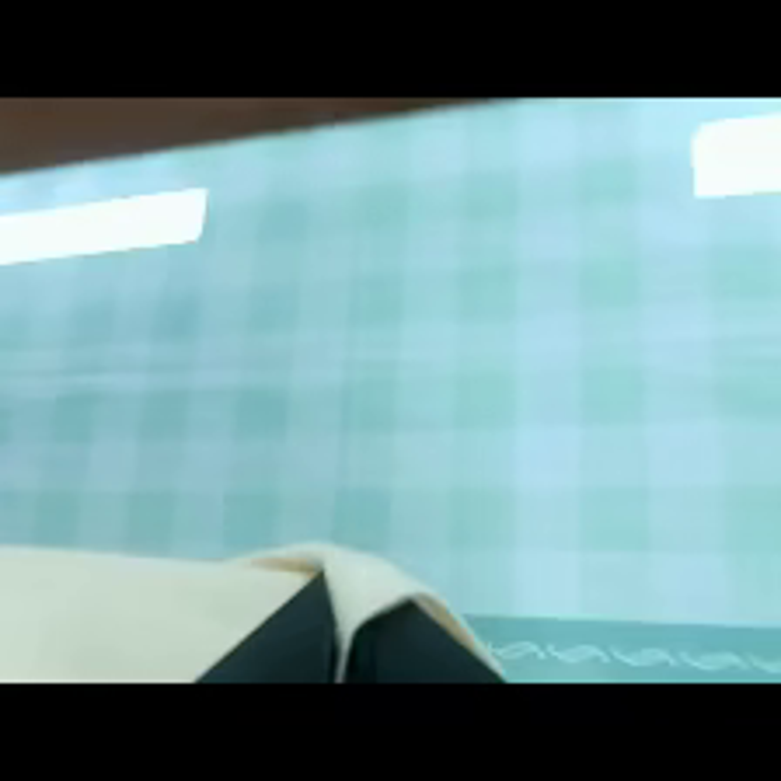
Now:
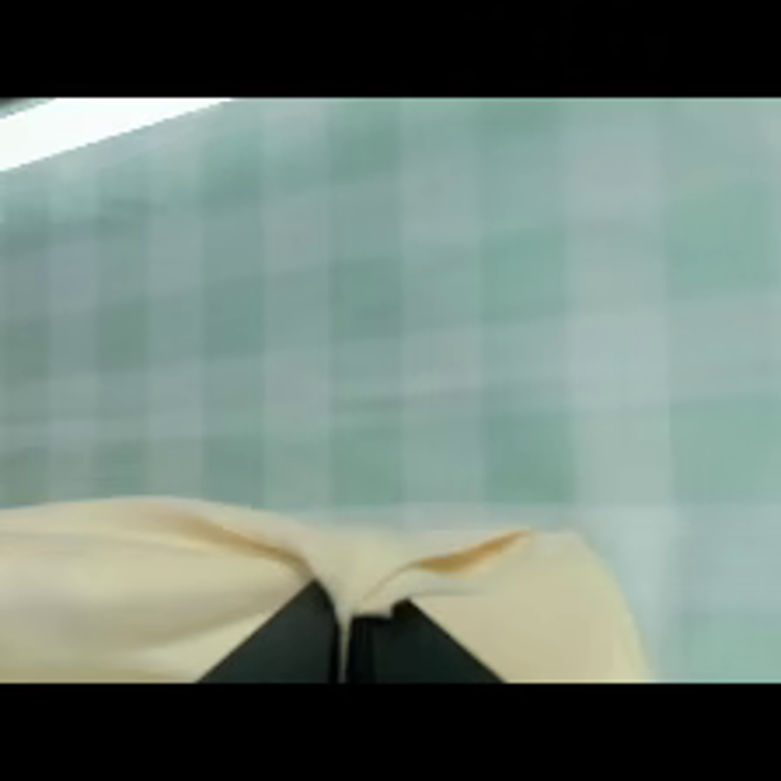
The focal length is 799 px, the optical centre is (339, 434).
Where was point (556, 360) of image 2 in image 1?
[506, 342]
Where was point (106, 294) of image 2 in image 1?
[170, 286]
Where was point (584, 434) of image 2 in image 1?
[522, 388]
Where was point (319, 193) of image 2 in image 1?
[348, 229]
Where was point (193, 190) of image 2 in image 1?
[252, 220]
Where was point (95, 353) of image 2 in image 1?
[155, 327]
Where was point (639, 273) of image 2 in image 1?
[562, 291]
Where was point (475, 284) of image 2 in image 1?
[455, 292]
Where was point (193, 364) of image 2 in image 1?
[237, 337]
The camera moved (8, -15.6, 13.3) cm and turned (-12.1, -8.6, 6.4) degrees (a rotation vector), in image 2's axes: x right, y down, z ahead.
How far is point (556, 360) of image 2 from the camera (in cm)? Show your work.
In image 1: (506, 342)
Lens distortion: small
Without the rotation = (506, 342) rotated by (12.1, 8.6, -6.4) degrees = (626, 128)
Shift in y = 128 - 360 = -232 px
Pixels from centre = 128 - 434 = -306 px
Depth = (focal length * move down - pixels from centre * move ahead) / shift = (799 * (-15.6) - (-306) * 13.3) / (-232) = (-12464.4 - (-4069.8)) / (-232) = -8394.6 / (-232) = 36.2 cm
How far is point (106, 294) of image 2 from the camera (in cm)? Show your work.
In image 1: (170, 286)
Lens distortion: small
Without the rotation = (170, 286) rotated by (12.1, 8.6, -6.4) degrees = (260, 122)
Shift in y = 122 - 294 = -172 px
Pixels from centre = 122 - 434 = -312 px
Depth = (focal length * move down - pixels from centre * move ahead) / shift = (799 * (-15.6) - (-312) * 13.3) / (-172) = (-12464.4 - (-4149.6)) / (-172) = -8314.8 / (-172) = 48.3 cm
